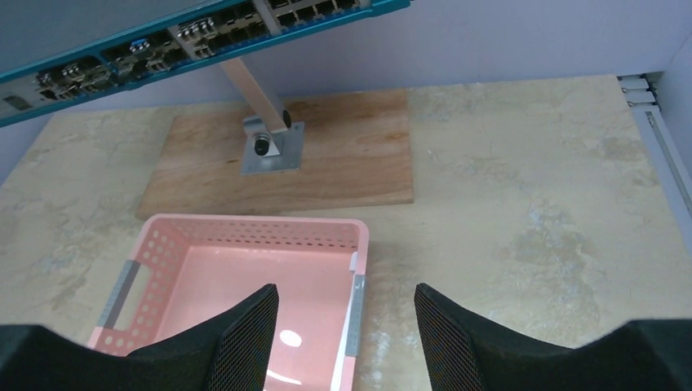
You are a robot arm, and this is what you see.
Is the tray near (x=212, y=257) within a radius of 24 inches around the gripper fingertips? yep
